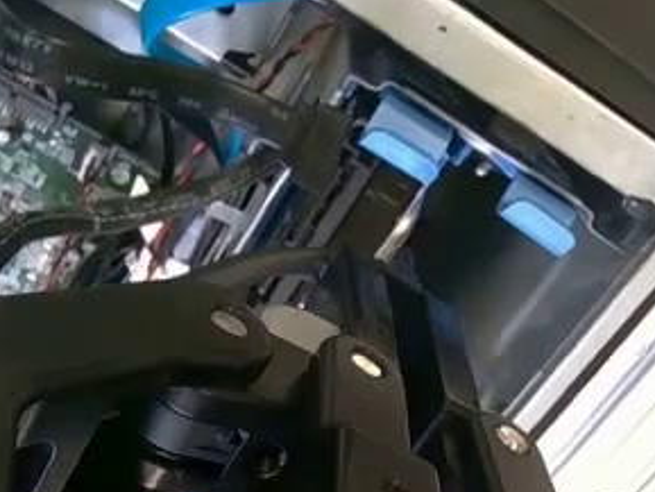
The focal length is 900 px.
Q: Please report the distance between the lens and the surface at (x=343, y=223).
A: 19.5 cm
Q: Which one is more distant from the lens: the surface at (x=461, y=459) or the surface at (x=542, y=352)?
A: the surface at (x=542, y=352)
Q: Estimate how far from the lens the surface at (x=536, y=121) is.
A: 16.4 cm
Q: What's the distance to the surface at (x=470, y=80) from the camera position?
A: 16.2 cm
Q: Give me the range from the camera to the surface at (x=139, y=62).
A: 14.7 cm
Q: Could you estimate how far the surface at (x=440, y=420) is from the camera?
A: 13.1 cm
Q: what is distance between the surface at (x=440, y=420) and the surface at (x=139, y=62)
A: 7.3 cm
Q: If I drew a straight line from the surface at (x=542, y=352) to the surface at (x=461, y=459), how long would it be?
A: 8.4 cm
